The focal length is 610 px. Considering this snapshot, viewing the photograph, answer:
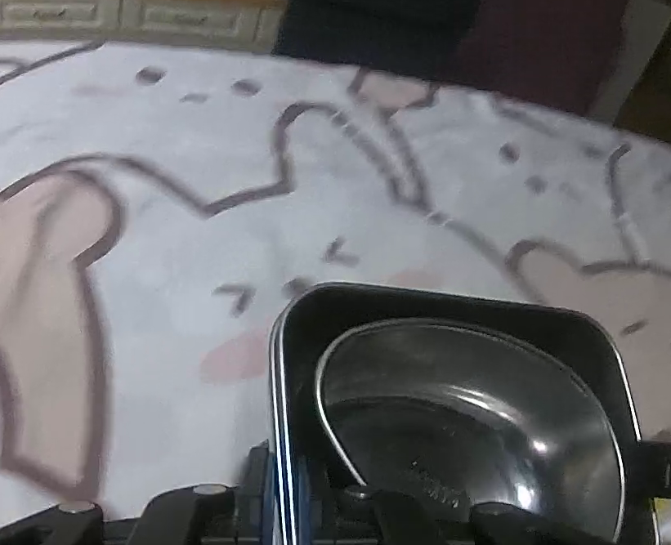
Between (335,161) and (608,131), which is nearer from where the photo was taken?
(335,161)

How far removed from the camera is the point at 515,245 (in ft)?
1.63

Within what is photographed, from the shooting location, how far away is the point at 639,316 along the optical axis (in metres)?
0.48

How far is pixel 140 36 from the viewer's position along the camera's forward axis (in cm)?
204.8

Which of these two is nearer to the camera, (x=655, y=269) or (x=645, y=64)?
(x=655, y=269)

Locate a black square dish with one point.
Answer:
[455,301]

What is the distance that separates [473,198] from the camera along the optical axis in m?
0.52

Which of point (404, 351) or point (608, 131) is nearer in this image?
point (404, 351)

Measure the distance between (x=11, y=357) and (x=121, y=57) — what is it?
34.9 centimetres

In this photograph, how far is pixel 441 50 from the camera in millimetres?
1294

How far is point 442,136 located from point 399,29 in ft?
2.55

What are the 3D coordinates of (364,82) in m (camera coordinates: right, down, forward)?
(0.031, -0.195, 0.609)

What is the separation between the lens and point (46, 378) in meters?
0.30

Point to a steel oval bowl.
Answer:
(463,420)

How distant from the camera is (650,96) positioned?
2.62 m

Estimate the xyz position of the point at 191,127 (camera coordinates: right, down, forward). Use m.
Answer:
(-0.117, -0.121, 0.486)

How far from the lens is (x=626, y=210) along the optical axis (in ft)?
1.97

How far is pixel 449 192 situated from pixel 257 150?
0.549 feet

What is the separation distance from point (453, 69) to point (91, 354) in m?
1.96
